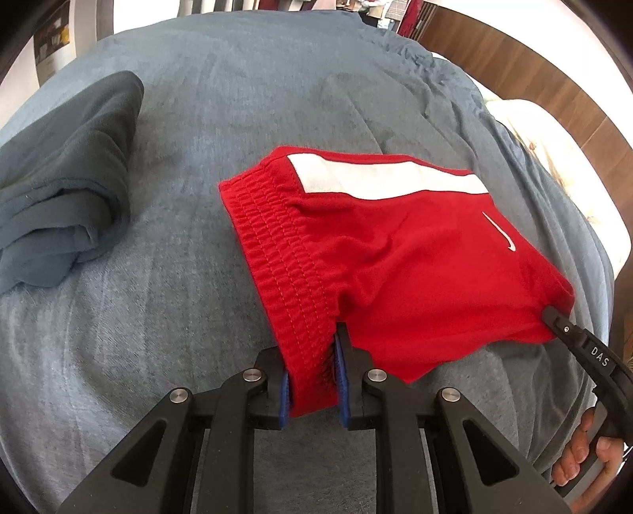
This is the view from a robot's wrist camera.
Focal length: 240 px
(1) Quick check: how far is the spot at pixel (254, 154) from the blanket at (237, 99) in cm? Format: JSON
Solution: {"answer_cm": 11.2}
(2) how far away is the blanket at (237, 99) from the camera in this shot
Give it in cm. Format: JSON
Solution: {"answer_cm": 21.2}
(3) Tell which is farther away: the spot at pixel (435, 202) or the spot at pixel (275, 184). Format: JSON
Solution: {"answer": "spot at pixel (435, 202)"}
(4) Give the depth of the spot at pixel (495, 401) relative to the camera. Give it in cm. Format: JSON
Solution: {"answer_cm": 11.3}
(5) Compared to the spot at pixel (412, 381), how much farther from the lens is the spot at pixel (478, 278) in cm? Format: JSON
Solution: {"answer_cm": 3.4}
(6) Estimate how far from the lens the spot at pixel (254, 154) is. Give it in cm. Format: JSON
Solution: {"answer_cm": 17.4}
